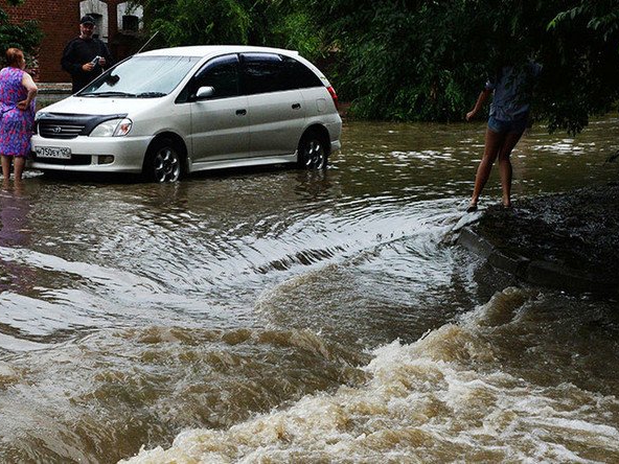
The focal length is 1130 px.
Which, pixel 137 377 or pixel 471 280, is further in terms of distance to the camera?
pixel 471 280

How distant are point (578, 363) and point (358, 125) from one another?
1899cm

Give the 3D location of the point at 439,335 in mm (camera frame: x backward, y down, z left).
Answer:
(-6961, 640, -800)

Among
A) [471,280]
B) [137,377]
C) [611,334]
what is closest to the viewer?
[137,377]

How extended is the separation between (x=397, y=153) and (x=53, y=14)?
20190 mm

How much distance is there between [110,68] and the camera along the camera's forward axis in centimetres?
1497

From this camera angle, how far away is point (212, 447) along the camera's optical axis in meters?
5.01

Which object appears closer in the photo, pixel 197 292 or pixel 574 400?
pixel 574 400

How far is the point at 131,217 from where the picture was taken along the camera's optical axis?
10.7 meters

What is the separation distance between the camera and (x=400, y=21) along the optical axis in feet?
28.0

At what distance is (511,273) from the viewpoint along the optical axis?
9038 millimetres

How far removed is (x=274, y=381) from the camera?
19.5 feet

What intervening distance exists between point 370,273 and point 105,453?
442 cm

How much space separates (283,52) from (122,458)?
434 inches

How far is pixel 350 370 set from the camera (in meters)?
6.28

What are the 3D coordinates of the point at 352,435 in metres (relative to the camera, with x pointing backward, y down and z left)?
(-5.26, 0.94, -0.20)

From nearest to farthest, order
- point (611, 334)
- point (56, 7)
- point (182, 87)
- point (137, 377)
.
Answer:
point (137, 377) < point (611, 334) < point (182, 87) < point (56, 7)

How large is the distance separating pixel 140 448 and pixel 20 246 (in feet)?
14.8

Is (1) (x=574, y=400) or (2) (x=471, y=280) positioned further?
(2) (x=471, y=280)

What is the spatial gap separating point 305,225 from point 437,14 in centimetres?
286

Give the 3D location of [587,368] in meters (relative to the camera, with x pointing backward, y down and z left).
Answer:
(-6.51, 0.78, -1.60)

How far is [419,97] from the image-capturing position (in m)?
26.3

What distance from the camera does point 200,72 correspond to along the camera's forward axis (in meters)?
14.1
